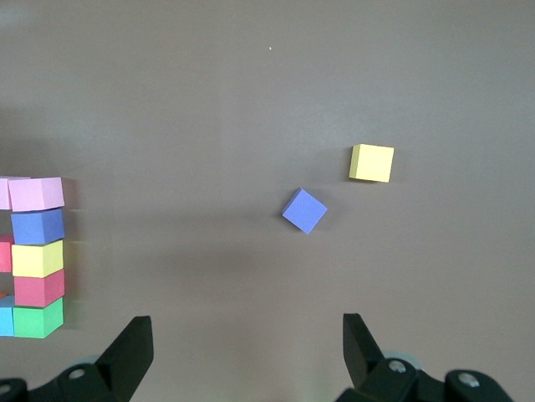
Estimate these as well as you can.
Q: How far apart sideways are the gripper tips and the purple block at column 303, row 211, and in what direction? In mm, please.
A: 77mm to the right
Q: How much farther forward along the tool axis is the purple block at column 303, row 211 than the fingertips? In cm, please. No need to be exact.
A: 43cm
